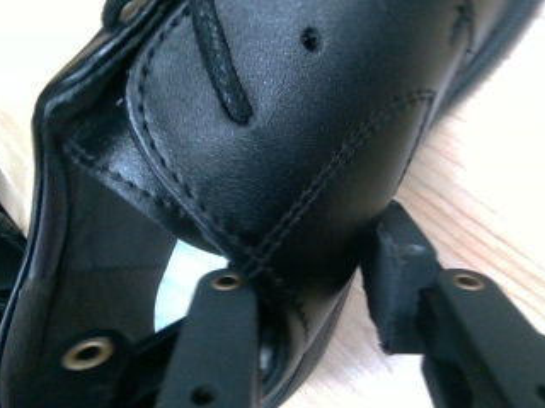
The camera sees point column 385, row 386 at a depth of 14.3 cm.
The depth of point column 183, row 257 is 20.2 cm.
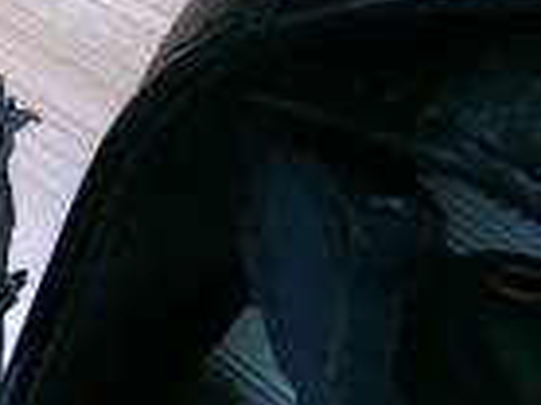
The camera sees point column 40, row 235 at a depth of 18.1 cm.
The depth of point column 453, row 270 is 8.2 cm.
